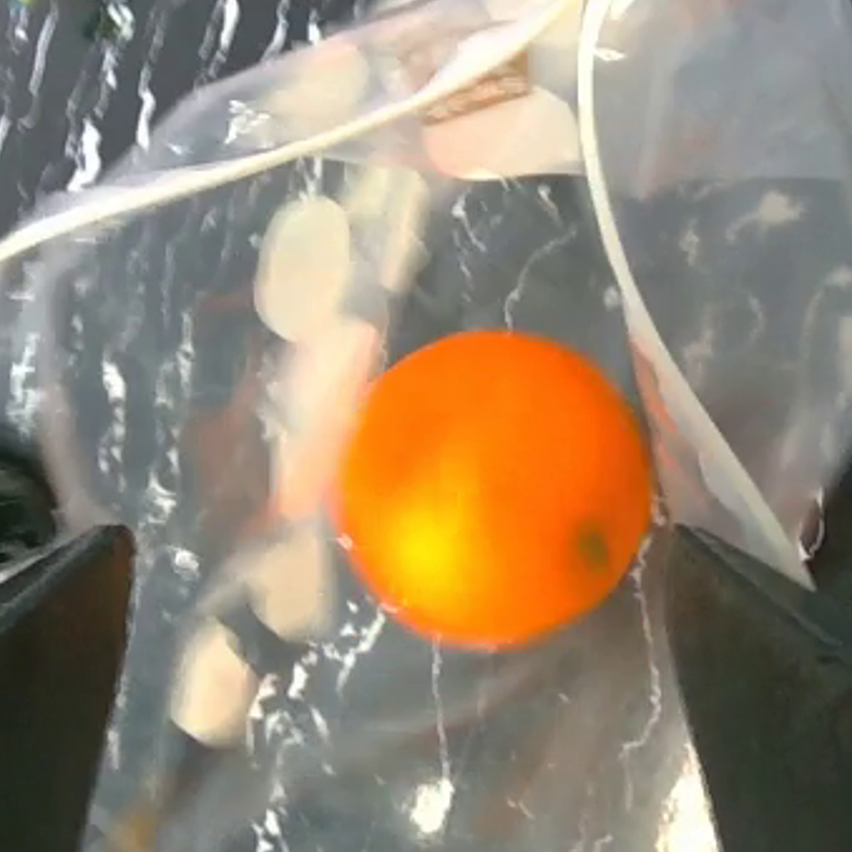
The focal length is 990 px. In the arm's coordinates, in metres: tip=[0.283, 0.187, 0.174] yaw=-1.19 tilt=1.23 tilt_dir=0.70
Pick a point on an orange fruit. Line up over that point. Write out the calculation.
Orange fruit: at (493, 481)
Going straight down, the gripper lands at: (799, 594)
Error right in the picture ≈ -0.027 m
Error up in the picture ≈ 0.023 m
Picture right, in the arm's axes = (cos(yaw), sin(yaw)) = (cos(-1.19), sin(-1.19)) = (0.372, -0.928)
Picture up, in the arm's axes = (-sin(yaw), cos(yaw)) = (0.928, 0.372)
Move = error right × picture right + error up × picture up = -0.027 × (0.372, -0.928) + 0.023 × (0.928, 0.372) = (0.011, 0.034) m
New position = tip + move = (0.283, 0.187) + (0.011, 0.034) = (0.294, 0.221) m
Length of the move = √(0.011² + 0.034²) = 0.036 m
Lined up already (within 0.02 m)? 0.036 ≥ 0.02, so no
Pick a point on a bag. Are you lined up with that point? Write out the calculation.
Bag: at (611, 142)
Going straight down, the gripper lands at: (799, 594)
Error right in the picture ≈ -0.043 m
Error up in the picture ≈ 0.149 m
Picture right, in the arm's axes = (cos(yaw), sin(yaw)) = (cos(-1.19), sin(-1.19)) = (0.372, -0.928)
Picture up, in the arm's axes = (-sin(yaw), cos(yaw)) = (0.928, 0.372)
Move = error right × picture right + error up × picture up = -0.043 × (0.372, -0.928) + 0.149 × (0.928, 0.372) = (0.122, 0.095) m
New position = tip + move = (0.283, 0.187) + (0.122, 0.095) = (0.405, 0.282) m
Length of the move = √(0.122² + 0.095²) = 0.155 m
Lined up (within 0.02 m)? 0.155 ≥ 0.02, so no
